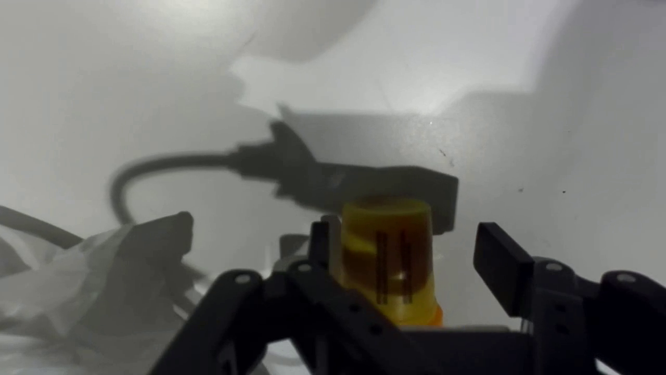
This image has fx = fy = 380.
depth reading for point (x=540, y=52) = 17.2 centimeters.
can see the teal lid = N.
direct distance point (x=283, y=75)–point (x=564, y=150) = 14.0 centimeters.
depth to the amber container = 15.6 centimeters.
